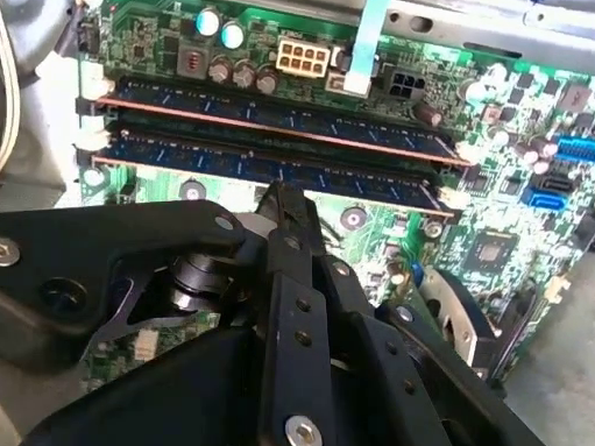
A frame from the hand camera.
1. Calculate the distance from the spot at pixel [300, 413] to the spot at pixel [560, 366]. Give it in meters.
Approximately 0.230 m.
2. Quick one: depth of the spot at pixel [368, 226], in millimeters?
Approximately 221 mm.
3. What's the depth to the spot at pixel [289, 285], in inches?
Approximately 3.7 in.
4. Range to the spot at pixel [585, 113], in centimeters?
Approximately 20.0 cm.
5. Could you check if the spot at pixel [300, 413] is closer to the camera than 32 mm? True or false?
False.
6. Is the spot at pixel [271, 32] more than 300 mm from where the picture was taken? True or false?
False.
